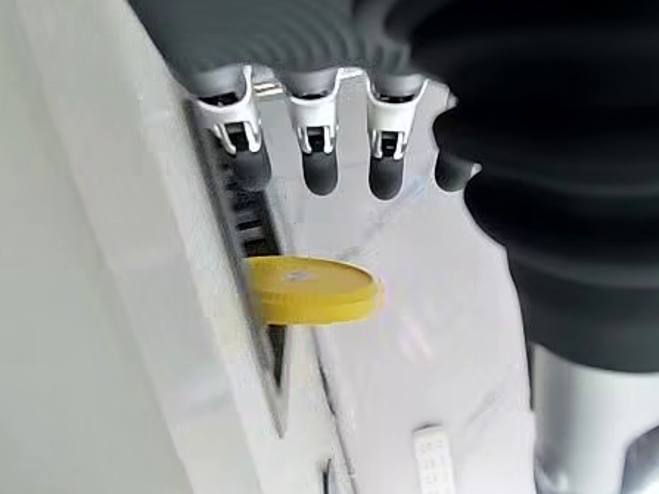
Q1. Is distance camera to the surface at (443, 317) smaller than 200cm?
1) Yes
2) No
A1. 1)

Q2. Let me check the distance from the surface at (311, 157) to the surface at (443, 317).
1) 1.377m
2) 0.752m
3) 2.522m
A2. 2)

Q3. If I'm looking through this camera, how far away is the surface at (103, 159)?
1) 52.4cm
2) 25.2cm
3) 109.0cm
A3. 2)

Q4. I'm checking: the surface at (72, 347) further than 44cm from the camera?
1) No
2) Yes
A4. 1)

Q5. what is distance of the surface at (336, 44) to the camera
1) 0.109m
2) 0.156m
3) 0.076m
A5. 3)

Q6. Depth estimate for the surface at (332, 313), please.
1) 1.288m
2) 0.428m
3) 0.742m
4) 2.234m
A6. 2)

